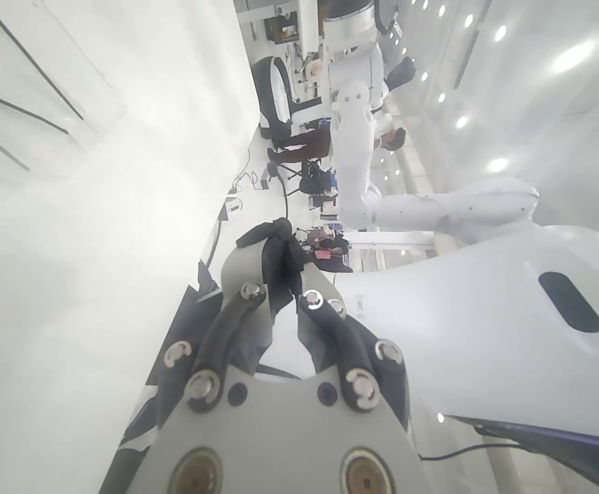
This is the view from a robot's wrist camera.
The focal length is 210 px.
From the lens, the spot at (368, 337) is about 8 centimeters away.
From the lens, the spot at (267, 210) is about 267 centimeters away.
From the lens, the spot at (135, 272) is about 24 centimeters away.
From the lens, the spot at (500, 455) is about 251 centimeters away.
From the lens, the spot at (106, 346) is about 21 centimeters away.
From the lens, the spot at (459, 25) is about 398 centimeters away.
